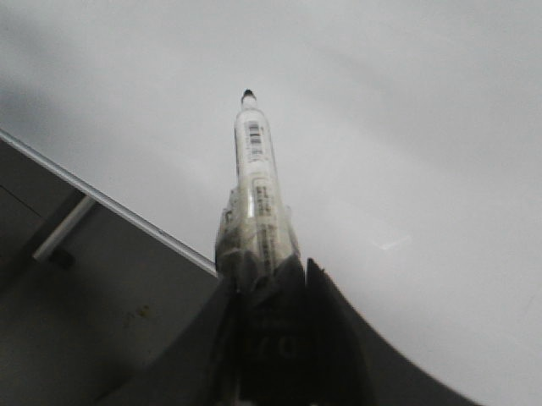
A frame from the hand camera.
The pale bar located at x=63, y=227 is how far from the camera?
The pale bar located at x=63, y=227 appears at a camera distance of 126.4 centimeters.
If I drew a straight line from the whiteboard located at x=407, y=127 to the pale bar located at x=63, y=227, how long would it be?
The estimated distance from the pale bar located at x=63, y=227 to the whiteboard located at x=407, y=127 is 120.7 centimeters.
Which sits closer to the camera, the whiteboard located at x=407, y=127 or point x=248, y=156, in this frame?
Of point x=248, y=156 and the whiteboard located at x=407, y=127, the one nearer the lens is point x=248, y=156.
How far is point x=248, y=156 located from point x=52, y=22?
The distance of point x=248, y=156 from point x=52, y=22 is about 39.3 centimeters.
Say the depth of point x=532, y=102.
Along the camera's viewing axis, point x=532, y=102 is 26.2 centimeters out.
In terms of distance from the camera, does point x=312, y=162 exceed point x=472, y=158? True or false?
True.
Which is closer: point x=395, y=61, point x=52, y=22?
Comparing point x=395, y=61 with point x=52, y=22, the nearer to the camera is point x=395, y=61.
